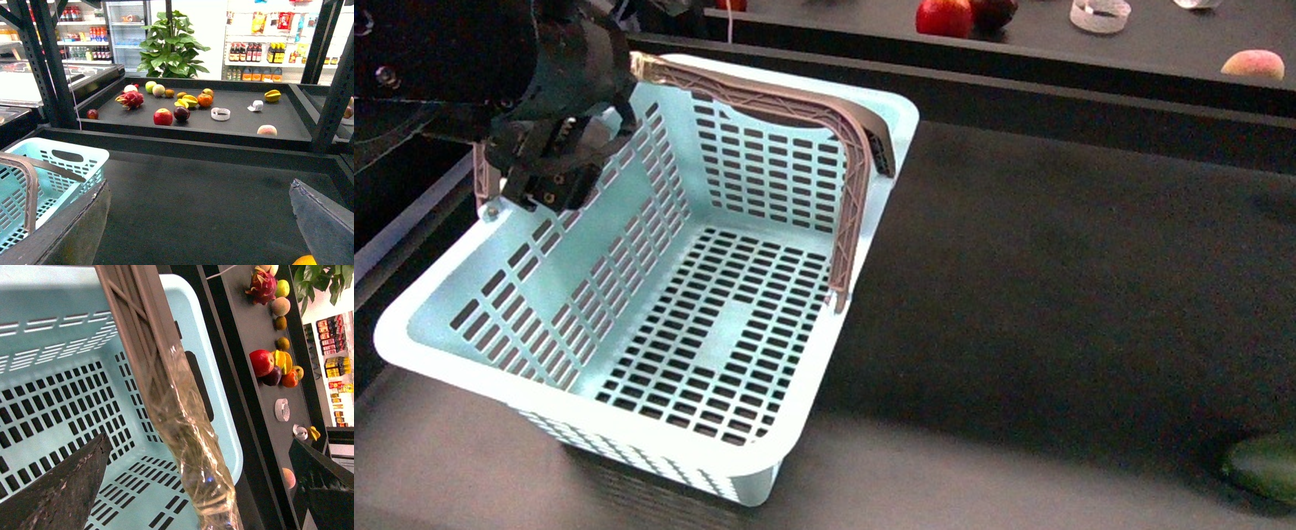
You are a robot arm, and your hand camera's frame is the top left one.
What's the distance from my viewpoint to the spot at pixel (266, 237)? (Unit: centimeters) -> roughly 58.0 centimeters
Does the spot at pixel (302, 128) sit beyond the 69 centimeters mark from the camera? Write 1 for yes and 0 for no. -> 1
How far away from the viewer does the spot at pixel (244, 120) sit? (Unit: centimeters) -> roughly 114.1 centimeters
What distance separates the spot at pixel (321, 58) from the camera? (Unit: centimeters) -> roughly 158.3 centimeters
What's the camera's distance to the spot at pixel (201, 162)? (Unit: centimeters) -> roughly 84.4 centimeters
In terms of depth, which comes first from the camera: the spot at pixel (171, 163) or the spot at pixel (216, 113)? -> the spot at pixel (171, 163)
